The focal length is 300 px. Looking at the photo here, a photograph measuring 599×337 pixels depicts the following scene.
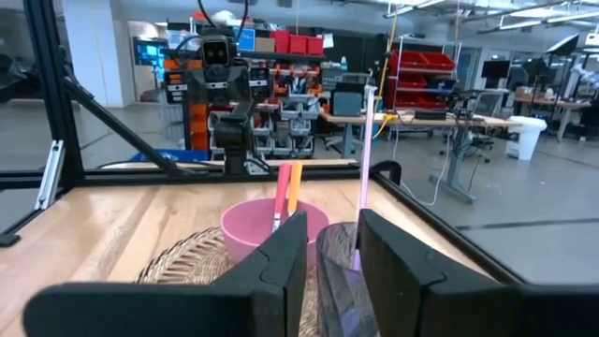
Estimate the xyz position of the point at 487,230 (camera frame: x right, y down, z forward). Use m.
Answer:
(1.437, 0.468, 2.320)

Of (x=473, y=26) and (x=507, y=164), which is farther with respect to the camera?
(x=473, y=26)

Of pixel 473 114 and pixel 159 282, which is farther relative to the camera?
pixel 473 114

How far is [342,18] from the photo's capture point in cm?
494.3

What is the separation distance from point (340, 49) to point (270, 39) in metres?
2.633

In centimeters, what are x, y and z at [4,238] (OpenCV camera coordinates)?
(-45.8, 10.5, 46.3)

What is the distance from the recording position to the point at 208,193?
68.1cm

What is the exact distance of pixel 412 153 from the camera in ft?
14.354

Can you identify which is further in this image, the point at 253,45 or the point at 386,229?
the point at 253,45

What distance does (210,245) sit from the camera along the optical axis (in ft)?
1.565

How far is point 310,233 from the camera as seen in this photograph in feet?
1.468

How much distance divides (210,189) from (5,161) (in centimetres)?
341.4

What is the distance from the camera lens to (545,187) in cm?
328.8

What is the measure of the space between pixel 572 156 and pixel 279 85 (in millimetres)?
4958

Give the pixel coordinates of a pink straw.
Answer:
(365, 168)

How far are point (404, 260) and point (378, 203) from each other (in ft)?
2.038

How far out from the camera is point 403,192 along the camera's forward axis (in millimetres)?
694

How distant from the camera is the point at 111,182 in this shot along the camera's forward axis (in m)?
0.690
